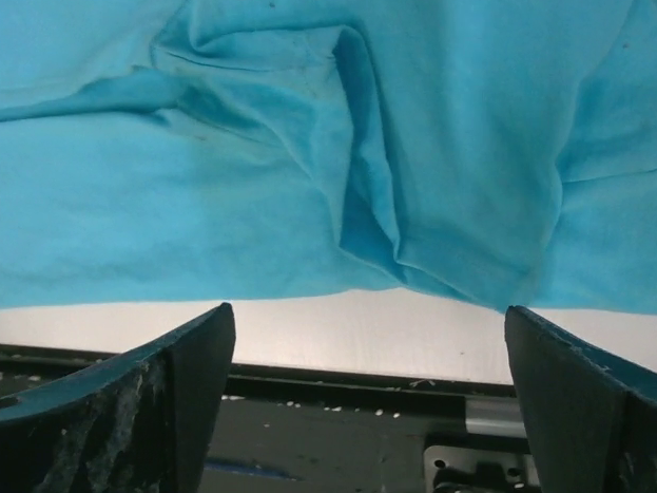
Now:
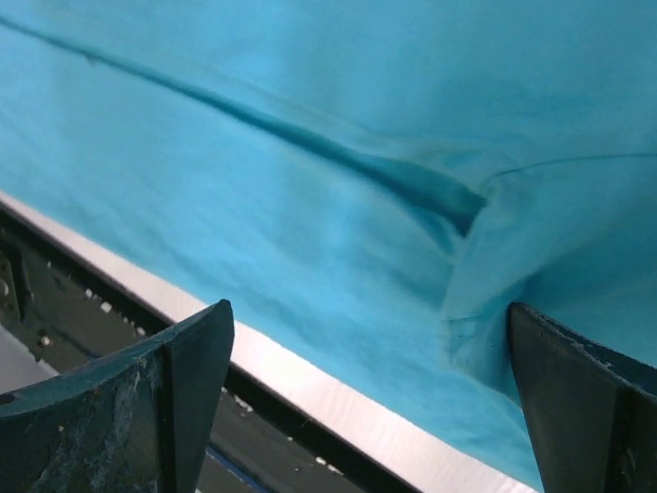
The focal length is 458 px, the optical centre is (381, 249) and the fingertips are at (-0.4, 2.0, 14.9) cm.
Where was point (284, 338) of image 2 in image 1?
[126, 290]
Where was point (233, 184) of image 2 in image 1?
[29, 181]
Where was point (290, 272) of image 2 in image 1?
[107, 231]
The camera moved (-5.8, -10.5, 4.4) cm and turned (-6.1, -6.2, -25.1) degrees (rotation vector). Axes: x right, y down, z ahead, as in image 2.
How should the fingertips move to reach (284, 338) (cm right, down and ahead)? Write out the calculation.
Same point in image 1: (126, 290)
Lens distortion: small
Without the rotation = (126, 290) rotated by (6.1, 6.2, 25.1) degrees = (201, 145)
Shift in y = 145 - 338 = -193 px
Pixels from centre = 145 - 249 = -104 px
Depth = (focal length · move down - pixels from centre · move ahead) / shift = (458 · (-10.5) - (-104) · 4.4) / (-193) = (-4809 - (-457.6)) / (-193) = -4351.4 / (-193) = 22.5 cm
Right of the camera = (x - centre x) · depth / focal length = (284 - 381) · 22.5 / 458 = -4.8 cm
Down from the camera = (y - centre y) · depth / focal length = (338 - 249) · 22.5 / 458 = 4.4 cm
From the fingertips = (right, down, depth) - fingertips = (-4.8, 4.4, 22.5) - (-0.4, 2.0, 14.9) = (-4.4, 2.4, 7.6) cm
Between the fingers? no
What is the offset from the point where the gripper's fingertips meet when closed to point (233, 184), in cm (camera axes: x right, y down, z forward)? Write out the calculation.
Same point in image 1: (29, 181)
Lens distortion: small
Without the rotation = (29, 181) rotated by (6.1, 6.2, 25.1) degrees = (158, 9)
Shift in y = 9 - 184 = -175 px
Pixels from centre = 9 - 249 = -240 px
Depth = (focal length · move down - pixels from centre · move ahead) / shift = (458 · (-10.5) - (-240) · 4.4) / (-175) = (-4809 - (-1056)) / (-175) = -3753 / (-175) = 21.4 cm
Right of the camera = (x - centre x) · depth / focal length = (233 - 381) · 21.4 / 458 = -6.9 cm
Down from the camera = (y - centre y) · depth / focal length = (184 - 249) · 21.4 / 458 = -3.0 cm
From the fingertips = (right, down, depth) - fingertips = (-6.9, -3.0, 21.4) - (-0.4, 2.0, 14.9) = (-6.5, -5.0, 6.5) cm
Between the fingers? no
